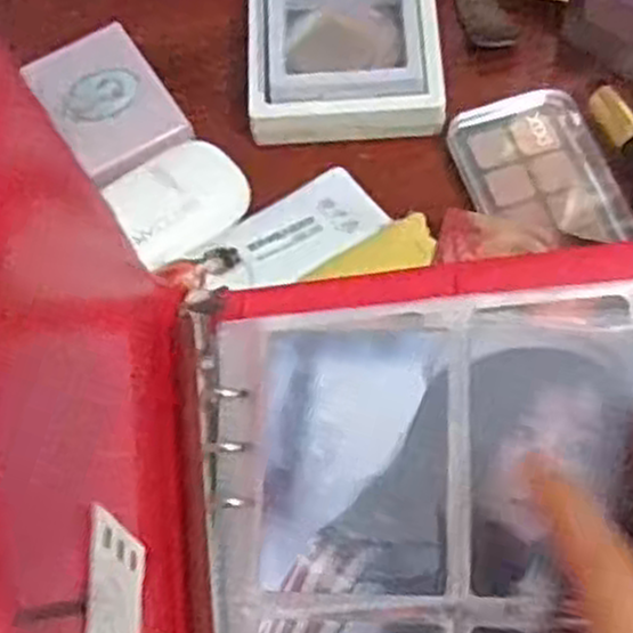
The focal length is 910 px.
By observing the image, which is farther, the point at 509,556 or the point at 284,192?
the point at 284,192

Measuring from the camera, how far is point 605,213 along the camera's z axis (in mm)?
397

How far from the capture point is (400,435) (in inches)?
11.80

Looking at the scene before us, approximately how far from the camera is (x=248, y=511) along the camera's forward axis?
1.000 feet

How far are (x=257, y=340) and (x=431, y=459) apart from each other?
0.074m

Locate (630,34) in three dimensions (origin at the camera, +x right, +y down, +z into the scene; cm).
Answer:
(14.1, -12.5, 41.6)

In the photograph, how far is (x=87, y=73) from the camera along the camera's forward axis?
1.408 ft

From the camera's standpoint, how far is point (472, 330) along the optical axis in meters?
0.308

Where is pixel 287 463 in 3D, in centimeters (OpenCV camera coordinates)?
(-1.0, 5.0, 30.5)

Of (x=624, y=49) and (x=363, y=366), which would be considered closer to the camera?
(x=363, y=366)

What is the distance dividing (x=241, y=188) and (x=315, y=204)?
0.034 metres

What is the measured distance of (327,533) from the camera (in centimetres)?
29.6

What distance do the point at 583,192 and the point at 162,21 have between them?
0.254 m

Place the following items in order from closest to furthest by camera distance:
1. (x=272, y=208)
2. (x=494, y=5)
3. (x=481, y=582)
(x=481, y=582) < (x=272, y=208) < (x=494, y=5)

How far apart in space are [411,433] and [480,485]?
0.028 metres

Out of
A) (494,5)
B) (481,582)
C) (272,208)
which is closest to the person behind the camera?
(481,582)

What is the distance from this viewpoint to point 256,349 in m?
0.317

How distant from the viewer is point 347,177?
416 mm

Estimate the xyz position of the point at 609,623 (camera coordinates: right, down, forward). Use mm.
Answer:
(77, 80, 230)

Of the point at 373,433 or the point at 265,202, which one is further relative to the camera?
the point at 265,202

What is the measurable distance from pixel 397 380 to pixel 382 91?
0.168 meters

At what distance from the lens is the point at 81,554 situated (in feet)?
0.635

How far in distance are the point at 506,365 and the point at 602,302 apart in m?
0.039
